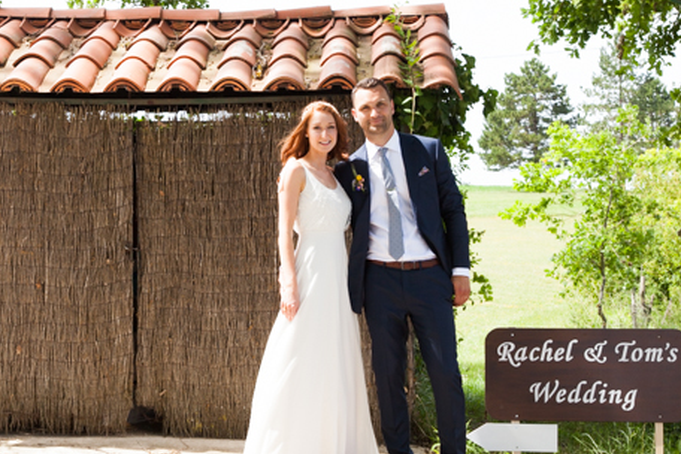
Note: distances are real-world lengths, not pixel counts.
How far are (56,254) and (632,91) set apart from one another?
3452cm

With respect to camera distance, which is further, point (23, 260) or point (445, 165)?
point (23, 260)

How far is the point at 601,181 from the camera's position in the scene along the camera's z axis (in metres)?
7.88

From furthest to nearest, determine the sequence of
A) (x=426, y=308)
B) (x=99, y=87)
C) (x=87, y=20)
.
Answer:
(x=87, y=20)
(x=99, y=87)
(x=426, y=308)

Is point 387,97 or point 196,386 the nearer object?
point 387,97

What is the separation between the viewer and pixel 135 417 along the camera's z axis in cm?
557

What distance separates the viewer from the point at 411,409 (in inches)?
205

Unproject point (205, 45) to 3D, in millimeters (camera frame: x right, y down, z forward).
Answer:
(-972, -1305, 5443)

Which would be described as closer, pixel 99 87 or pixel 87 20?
pixel 99 87

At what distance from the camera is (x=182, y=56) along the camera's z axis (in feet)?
16.9

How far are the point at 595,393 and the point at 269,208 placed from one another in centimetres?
231

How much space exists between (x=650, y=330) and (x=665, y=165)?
4854 mm

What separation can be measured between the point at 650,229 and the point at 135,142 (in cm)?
545

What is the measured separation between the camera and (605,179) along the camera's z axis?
25.8ft

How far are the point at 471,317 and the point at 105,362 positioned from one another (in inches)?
365

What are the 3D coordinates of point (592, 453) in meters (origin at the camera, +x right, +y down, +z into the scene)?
(1.46, 1.32, 4.53)

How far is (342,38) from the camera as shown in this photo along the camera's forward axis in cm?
537

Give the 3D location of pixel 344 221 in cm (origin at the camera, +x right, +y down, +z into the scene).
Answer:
(2, -3, 421)

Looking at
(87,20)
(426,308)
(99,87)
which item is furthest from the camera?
(87,20)

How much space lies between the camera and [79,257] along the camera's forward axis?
17.0 feet

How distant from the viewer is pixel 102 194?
519 cm

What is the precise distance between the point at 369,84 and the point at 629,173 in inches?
187

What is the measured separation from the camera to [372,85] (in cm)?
407
